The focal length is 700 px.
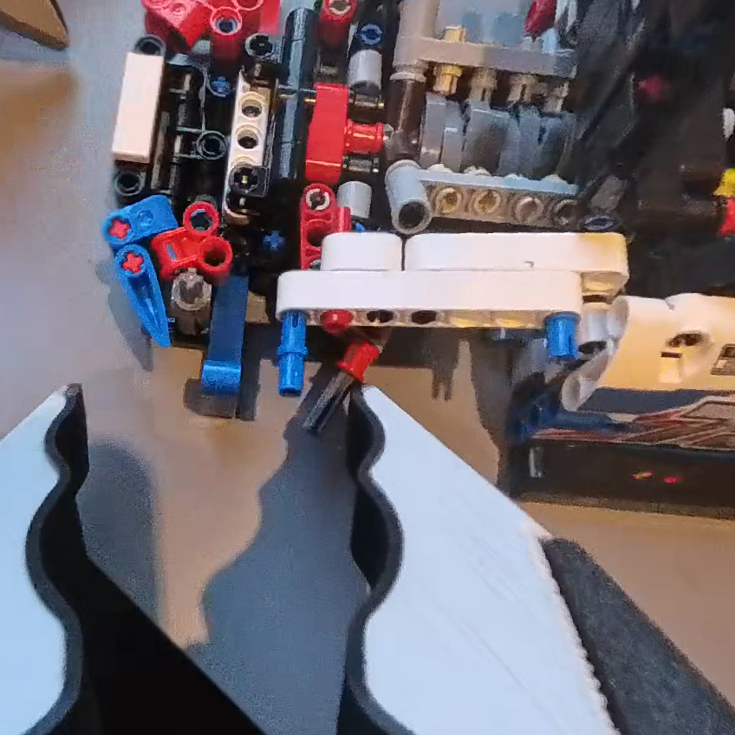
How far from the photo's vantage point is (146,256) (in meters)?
0.140

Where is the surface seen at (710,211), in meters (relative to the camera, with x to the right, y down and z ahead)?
(0.054, -0.024, 0.136)

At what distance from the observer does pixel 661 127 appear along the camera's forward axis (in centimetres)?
13.1

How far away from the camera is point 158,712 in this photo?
21.9cm

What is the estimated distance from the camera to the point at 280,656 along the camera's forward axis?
0.484ft

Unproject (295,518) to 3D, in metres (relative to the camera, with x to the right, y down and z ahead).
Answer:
(-0.018, 0.036, 0.158)

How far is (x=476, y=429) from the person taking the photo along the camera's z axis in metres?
0.176

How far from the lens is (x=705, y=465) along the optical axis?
0.174m

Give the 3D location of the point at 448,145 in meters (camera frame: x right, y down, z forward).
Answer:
(0.014, -0.044, 0.158)

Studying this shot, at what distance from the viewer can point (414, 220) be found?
0.479 feet

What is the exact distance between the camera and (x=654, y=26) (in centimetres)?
12.9

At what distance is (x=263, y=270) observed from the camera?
0.159 m
